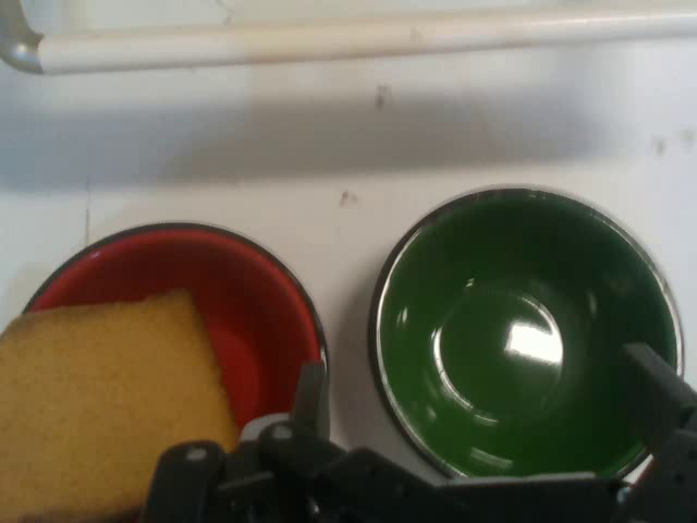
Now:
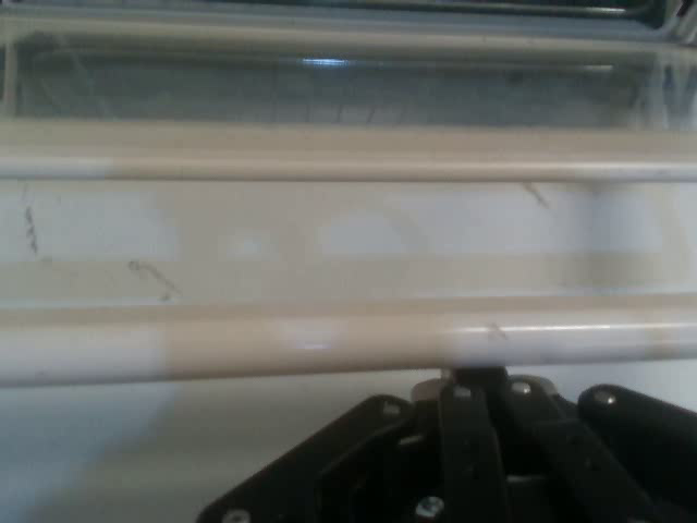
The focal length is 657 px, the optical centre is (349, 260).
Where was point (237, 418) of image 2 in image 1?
[284, 102]
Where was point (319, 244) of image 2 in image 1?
out of view
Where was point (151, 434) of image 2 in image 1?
[227, 112]
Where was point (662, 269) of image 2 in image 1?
out of view
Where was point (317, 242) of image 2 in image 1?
out of view
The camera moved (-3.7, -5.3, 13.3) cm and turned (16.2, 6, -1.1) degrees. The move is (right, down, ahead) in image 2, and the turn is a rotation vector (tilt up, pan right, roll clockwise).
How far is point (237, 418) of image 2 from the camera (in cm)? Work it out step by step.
Match in image 1: (284, 102)
Lens distortion: small
Corrected for the turn = (284, 102) rotated by (-16.2, -6, 1.1) degrees = (217, 288)
Parallax in y = 288 - 418 = -130 px
Pixels from centre = 288 - 260 = 28 px
Depth = (focal length * move down - pixels from centre * move ahead) / parallax = (657 * (-5.3) - 28 * 13.3) / (-130) = (-3482.1 - 372.4) / (-130) = -3854.5 / (-130) = 29.6 cm
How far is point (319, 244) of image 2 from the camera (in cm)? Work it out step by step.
Match in image 1: out of view, so can't triangulate
Depth by eye ≈ 35.7 cm
